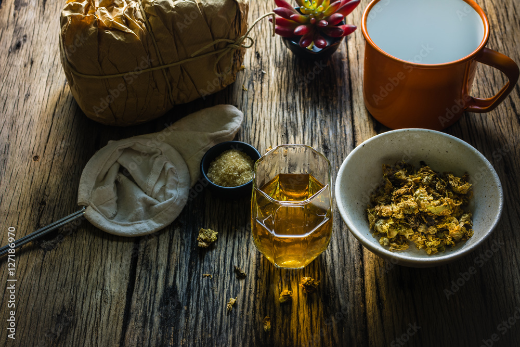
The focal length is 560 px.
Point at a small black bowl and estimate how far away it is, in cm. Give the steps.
Pixel: (217, 152)
Edges: (227, 198), (229, 141)
Span in the image = sqrt((229 - 227)^2 + (198 - 141)^2) = 57 px
True span: about 5.0 cm
Distance from the camera = focal length * true span / span in the image = 560 * 5.0 / 57 = 49.1 cm
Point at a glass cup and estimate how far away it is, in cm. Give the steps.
Pixel: (291, 205)
Edges: (289, 267), (294, 144)
Span in the image = sqrt((294 - 289)^2 + (267 - 144)^2) = 123 px
True span: about 9.5 cm
Distance from the camera = focal length * true span / span in the image = 560 * 9.5 / 123 = 43.3 cm
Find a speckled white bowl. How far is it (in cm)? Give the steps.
Pixel: (413, 153)
Edges: (337, 180), (502, 195)
Span in the image = sqrt((502 - 337)^2 + (195 - 180)^2) = 166 px
True span: about 13.2 cm
Distance from the camera = focal length * true span / span in the image = 560 * 13.2 / 166 = 44.5 cm
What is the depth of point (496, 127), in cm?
51.7
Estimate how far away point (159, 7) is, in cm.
46.8
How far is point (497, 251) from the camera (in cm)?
46.1
